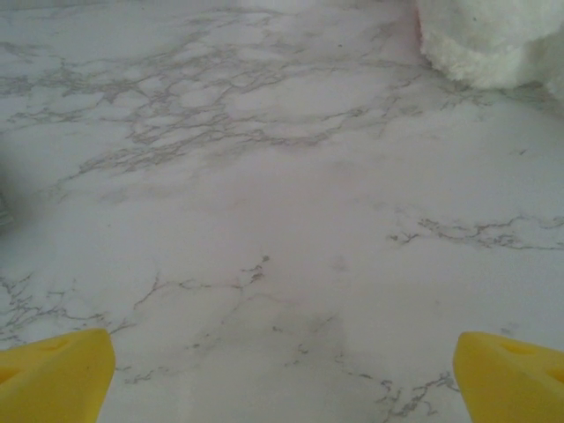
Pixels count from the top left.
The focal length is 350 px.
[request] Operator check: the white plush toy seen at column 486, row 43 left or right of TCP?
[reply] right
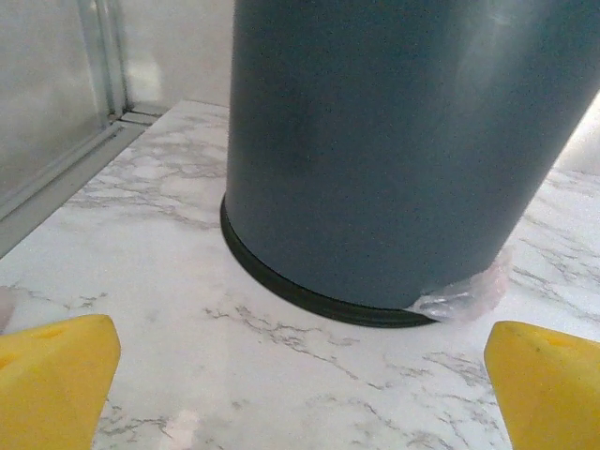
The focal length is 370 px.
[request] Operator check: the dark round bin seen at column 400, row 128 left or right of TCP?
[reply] right
